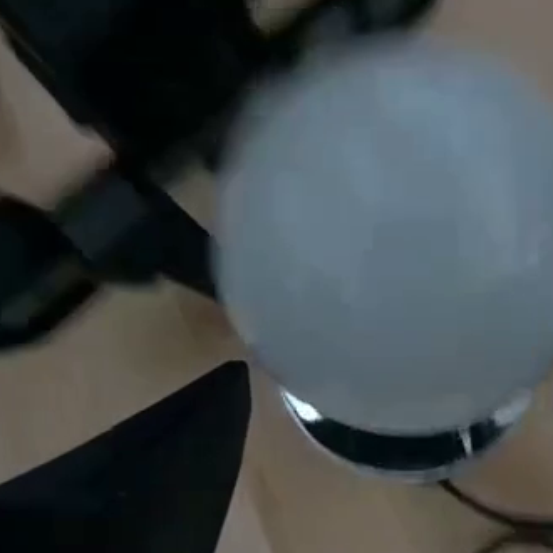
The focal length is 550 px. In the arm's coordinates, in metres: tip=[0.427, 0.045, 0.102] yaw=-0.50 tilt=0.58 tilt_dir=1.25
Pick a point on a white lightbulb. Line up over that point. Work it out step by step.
White lightbulb: at (411, 232)
Spot straight below the gripper: (405, 379)
Gap right in the image: about 0.002 m
Gap up in the image: about 0.019 m
Image right, in the arm's axes = (cos(yaw), sin(yaw)) = (cos(-0.50), sin(-0.50)) = (0.878, -0.479)
Image up, in the arm's axes = (-sin(yaw), cos(yaw)) = (0.479, 0.878)
Move = gap right * image right + gap up * image up = 0.002 * (0.878, -0.479) + 0.019 * (0.479, 0.878) = (0.011, 0.016) m
Target = tip + move = (0.427, 0.045) + (0.011, 0.016) = (0.438, 0.061) m
Length of the move = sqrt(0.011^2 + 0.016^2) = 0.019 m
Lined up already (within 0.02 m)? 0.019 < 0.02, so yes
